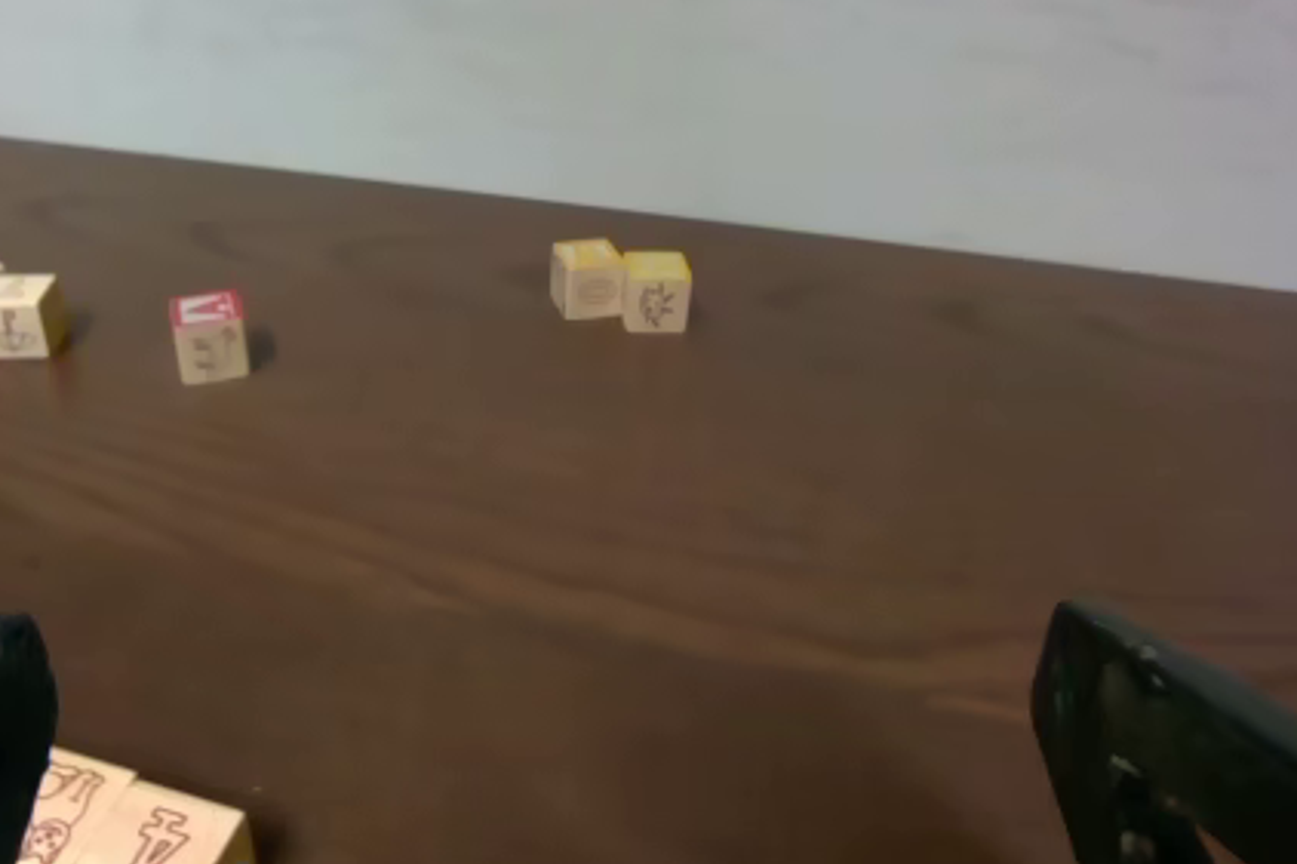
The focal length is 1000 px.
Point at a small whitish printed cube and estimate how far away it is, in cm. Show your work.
Position in the image: (173, 840)
Opposite edges: (99, 833), (247, 833)
Apparent size = 247 - 99 = 148 px
Real size: about 3.3 cm
Distance = focal length * real size / apparent size = 1000 * 3.3 / 148 = 22.3 cm
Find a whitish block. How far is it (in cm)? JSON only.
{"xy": [84, 782], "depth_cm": 23.7}
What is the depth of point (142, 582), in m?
0.335
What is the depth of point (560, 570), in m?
0.344
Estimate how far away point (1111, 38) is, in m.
0.497
